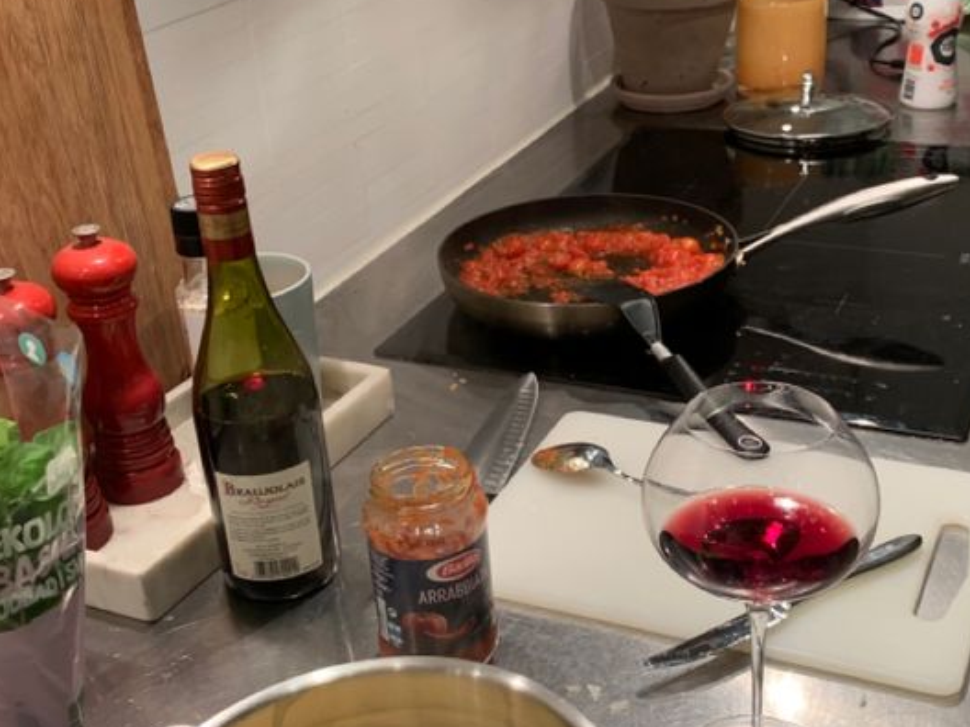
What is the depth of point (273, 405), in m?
0.980
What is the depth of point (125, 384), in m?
1.051
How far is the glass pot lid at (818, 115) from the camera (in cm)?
188.6
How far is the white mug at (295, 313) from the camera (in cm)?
116.1
